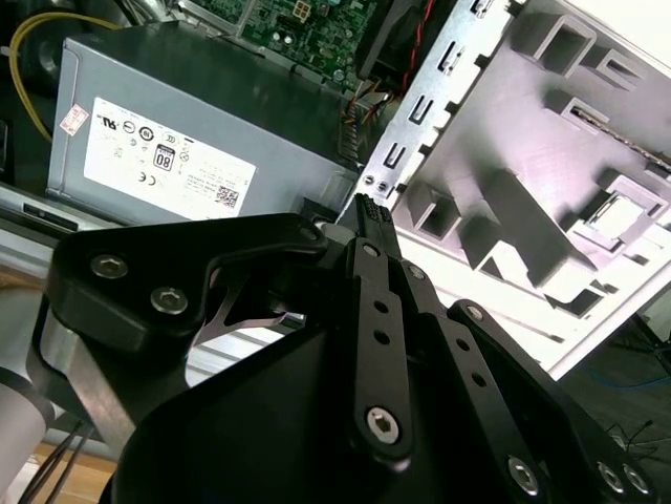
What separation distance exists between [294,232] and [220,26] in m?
0.25

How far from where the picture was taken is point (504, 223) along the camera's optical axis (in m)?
0.33

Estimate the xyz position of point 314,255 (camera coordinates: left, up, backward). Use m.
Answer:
(0.006, -0.002, -0.114)

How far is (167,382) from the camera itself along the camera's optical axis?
0.07 meters

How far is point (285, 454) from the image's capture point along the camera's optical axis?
6.1cm

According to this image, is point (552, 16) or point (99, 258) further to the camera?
point (552, 16)

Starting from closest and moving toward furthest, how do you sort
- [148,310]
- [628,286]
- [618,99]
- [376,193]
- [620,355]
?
[148,310] < [376,193] < [618,99] < [628,286] < [620,355]

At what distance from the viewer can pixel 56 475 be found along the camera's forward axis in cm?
48.4

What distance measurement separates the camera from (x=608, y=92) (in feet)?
1.05

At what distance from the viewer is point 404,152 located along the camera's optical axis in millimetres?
181

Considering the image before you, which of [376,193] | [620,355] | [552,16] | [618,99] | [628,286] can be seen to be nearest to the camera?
[376,193]

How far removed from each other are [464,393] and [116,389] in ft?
0.20

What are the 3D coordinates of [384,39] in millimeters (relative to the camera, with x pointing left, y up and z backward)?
(-20, 86, -169)

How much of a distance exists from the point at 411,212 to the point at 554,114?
5.42 inches

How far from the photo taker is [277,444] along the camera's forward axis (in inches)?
2.43

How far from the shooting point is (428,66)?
0.530 feet

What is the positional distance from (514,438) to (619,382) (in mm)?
2082

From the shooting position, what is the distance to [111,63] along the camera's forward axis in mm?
179

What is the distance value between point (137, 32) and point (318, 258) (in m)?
0.19

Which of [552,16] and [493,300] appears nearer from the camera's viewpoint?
[552,16]

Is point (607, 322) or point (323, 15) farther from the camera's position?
point (607, 322)

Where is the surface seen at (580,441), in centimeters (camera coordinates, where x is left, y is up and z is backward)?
(-4.9, -3.8, -8.1)

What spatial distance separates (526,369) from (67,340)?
0.328ft
